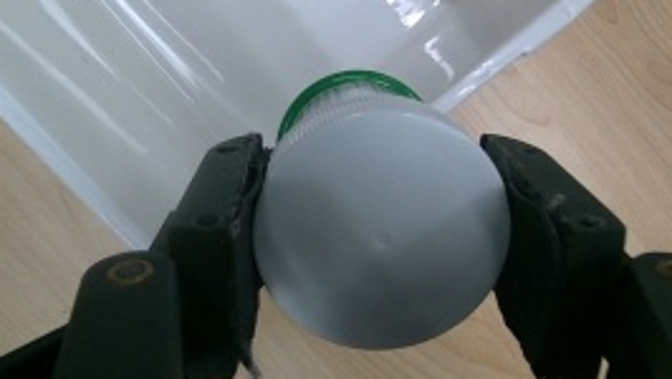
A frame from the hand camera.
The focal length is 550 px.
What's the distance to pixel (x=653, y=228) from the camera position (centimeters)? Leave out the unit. 30.9
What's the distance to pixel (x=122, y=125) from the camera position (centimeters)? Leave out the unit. 27.8
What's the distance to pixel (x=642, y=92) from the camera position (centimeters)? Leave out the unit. 28.9
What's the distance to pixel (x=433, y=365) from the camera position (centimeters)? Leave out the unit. 32.3
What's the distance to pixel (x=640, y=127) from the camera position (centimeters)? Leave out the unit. 29.4
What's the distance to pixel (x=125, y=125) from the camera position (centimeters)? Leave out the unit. 27.8
